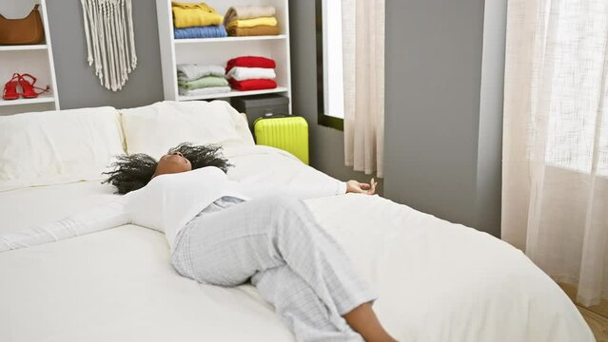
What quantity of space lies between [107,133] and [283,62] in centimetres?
133

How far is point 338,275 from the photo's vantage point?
125 centimetres

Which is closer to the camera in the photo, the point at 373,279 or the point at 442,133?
the point at 373,279

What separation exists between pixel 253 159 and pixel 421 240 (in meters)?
1.35

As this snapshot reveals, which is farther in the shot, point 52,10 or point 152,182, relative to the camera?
point 52,10

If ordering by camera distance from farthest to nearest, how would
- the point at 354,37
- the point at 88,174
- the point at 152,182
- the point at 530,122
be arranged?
the point at 354,37, the point at 88,174, the point at 530,122, the point at 152,182

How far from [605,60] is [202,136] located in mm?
1912

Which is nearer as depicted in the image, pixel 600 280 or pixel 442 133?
pixel 600 280

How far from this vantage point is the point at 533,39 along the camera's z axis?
209 cm

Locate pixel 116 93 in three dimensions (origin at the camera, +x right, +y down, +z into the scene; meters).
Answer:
(-1.12, -0.47, 3.29)

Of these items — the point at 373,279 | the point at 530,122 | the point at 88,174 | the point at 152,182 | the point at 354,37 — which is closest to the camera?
the point at 373,279

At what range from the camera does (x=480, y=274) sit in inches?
55.1

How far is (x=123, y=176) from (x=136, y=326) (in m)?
1.11

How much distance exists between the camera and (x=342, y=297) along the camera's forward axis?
122 cm

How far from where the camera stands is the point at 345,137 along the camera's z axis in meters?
3.25

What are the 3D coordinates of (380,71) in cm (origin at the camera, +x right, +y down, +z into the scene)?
(40, -53, 291)

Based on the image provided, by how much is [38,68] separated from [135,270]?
2041 millimetres

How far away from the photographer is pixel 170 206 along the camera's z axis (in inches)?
65.6

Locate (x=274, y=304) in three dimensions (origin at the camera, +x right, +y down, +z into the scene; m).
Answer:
(-0.07, 0.32, 1.29)

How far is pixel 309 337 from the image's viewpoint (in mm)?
1176

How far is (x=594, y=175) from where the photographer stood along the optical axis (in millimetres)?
1922

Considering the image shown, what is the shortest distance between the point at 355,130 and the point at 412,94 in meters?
0.59

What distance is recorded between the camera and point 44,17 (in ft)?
9.41
